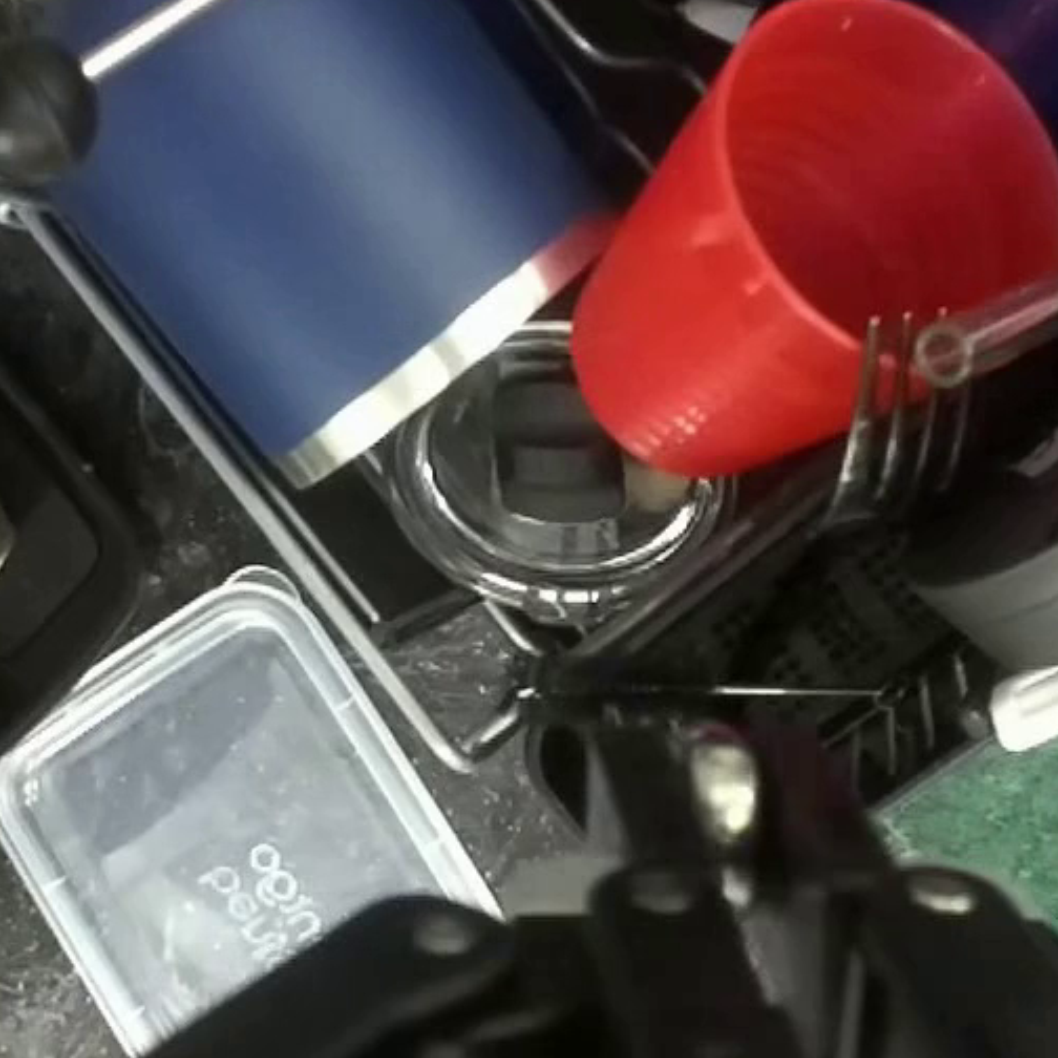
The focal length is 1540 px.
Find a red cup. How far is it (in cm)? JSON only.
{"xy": [853, 196], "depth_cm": 33.7}
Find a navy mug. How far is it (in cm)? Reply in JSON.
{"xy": [339, 213], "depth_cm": 30.0}
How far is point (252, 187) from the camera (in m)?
0.297
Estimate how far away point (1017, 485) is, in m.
0.276
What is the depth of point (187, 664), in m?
0.559
